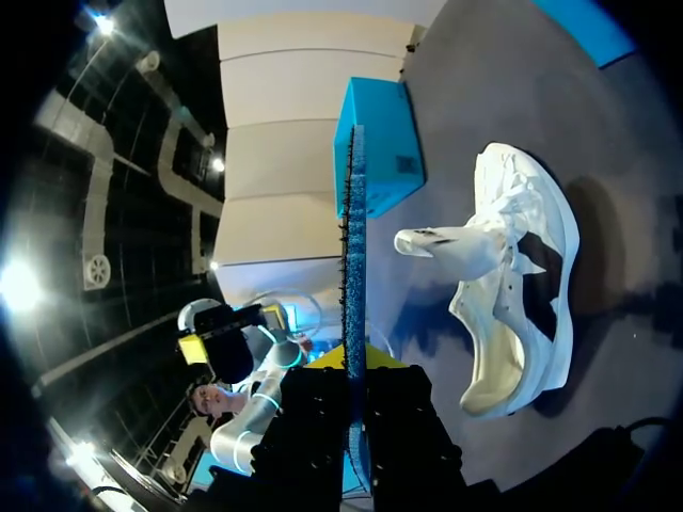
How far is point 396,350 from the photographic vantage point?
68.0cm

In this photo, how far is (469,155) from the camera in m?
0.291

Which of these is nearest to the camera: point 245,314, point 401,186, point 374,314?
point 245,314

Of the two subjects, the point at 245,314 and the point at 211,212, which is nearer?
the point at 245,314

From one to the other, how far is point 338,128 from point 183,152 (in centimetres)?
482.5

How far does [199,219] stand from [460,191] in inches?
222.25

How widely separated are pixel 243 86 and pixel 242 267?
172.9cm

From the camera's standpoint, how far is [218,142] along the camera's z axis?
12.689 feet

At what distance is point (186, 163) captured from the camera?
3.471 m

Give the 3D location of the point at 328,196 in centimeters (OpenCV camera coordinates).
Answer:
(-27.8, -63.4, 210.3)

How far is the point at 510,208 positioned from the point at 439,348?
350mm

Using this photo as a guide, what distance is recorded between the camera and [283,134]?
1954mm

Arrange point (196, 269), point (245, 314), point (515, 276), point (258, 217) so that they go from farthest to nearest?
point (196, 269), point (258, 217), point (245, 314), point (515, 276)

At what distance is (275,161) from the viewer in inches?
78.39

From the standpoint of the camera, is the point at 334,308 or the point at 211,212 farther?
the point at 211,212

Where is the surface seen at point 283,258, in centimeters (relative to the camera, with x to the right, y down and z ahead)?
(-61.1, -3.0, 180.3)

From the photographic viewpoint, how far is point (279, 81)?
148.8cm

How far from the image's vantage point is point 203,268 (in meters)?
4.660

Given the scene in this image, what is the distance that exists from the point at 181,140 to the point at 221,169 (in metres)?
1.246

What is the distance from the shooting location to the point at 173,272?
3603 mm

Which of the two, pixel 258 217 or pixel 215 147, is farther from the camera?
pixel 215 147

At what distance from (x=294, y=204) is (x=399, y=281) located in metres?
1.685

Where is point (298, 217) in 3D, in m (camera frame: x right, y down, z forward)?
(-0.535, -0.413, 1.980)
